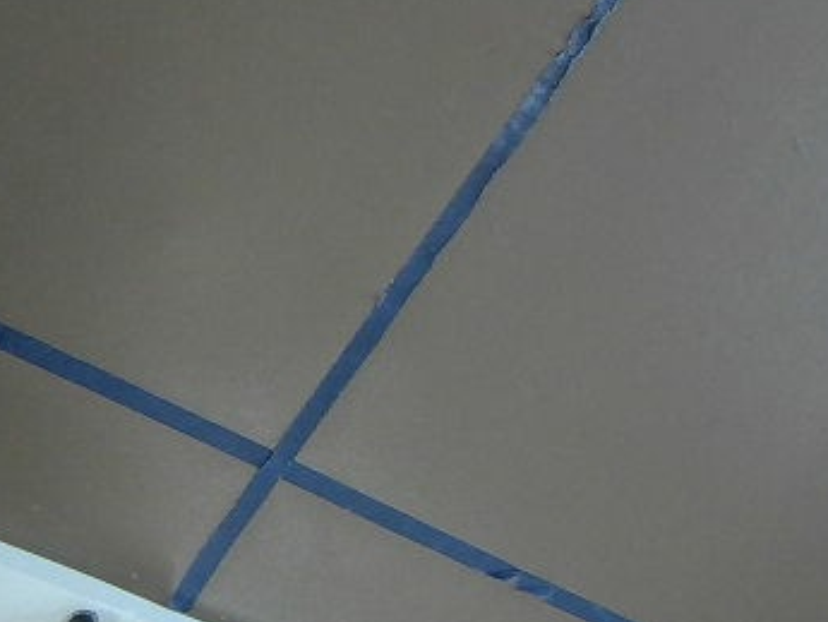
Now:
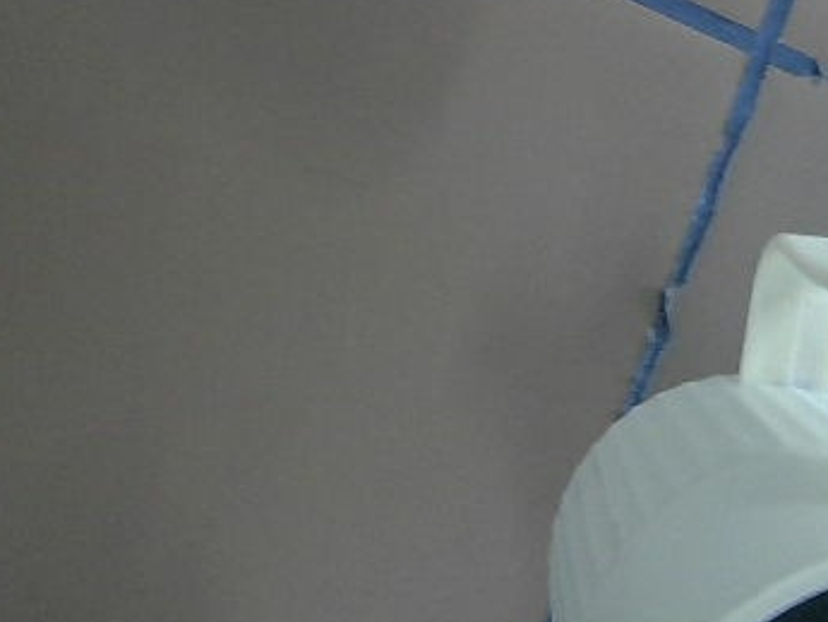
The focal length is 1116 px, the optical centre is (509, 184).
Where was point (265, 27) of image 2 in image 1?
out of view
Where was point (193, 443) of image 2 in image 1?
out of view
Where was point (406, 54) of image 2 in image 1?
out of view
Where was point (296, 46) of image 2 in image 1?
out of view
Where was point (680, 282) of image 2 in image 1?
out of view
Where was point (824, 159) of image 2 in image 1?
out of view
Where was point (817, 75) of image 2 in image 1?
out of view
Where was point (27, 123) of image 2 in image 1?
out of view
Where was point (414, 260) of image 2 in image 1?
out of view
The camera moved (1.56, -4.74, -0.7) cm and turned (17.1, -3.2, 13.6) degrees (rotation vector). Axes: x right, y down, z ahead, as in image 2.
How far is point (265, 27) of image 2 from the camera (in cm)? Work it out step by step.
Same point in image 1: out of view, so can't triangulate
Depth ≈ 41.1 cm
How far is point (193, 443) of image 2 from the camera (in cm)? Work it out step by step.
Same point in image 1: out of view, so can't triangulate
Depth ≈ 40.4 cm
